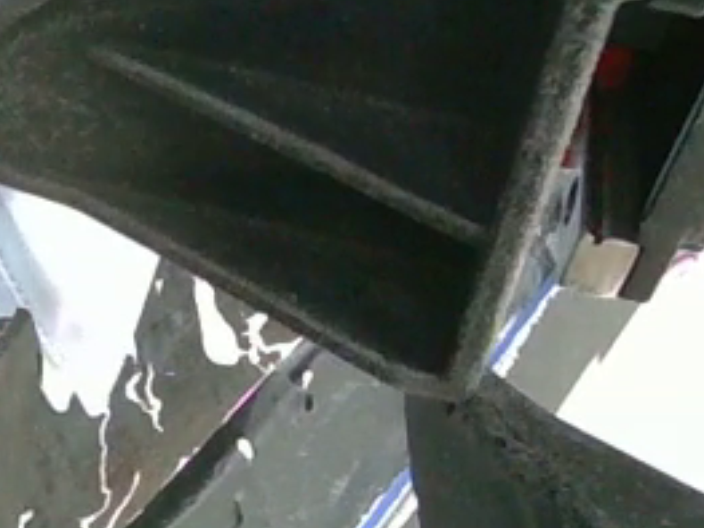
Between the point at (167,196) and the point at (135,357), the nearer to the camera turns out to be the point at (167,196).
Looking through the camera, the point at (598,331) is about 426 mm away.
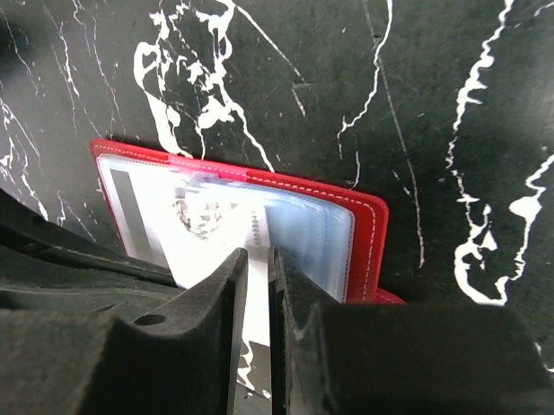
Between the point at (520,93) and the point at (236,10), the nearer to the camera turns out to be the point at (520,93).
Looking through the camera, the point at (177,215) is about 168 mm away.
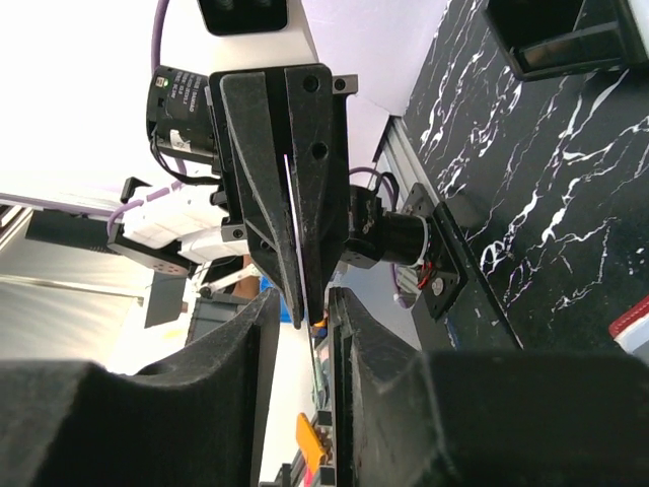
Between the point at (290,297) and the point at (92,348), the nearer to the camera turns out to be the point at (290,297).
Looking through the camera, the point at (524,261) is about 325 mm away.
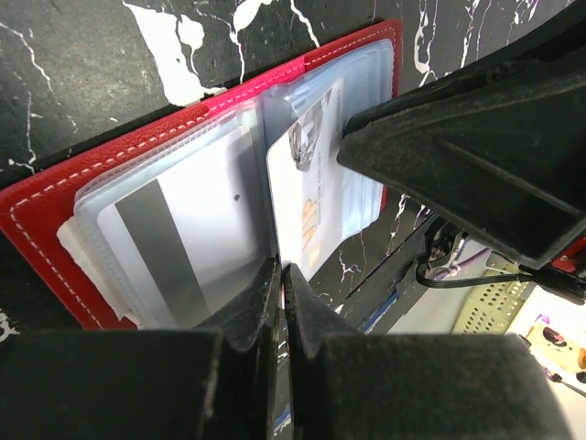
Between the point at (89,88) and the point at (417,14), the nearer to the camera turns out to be the point at (89,88).
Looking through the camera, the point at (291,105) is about 113 mm away.
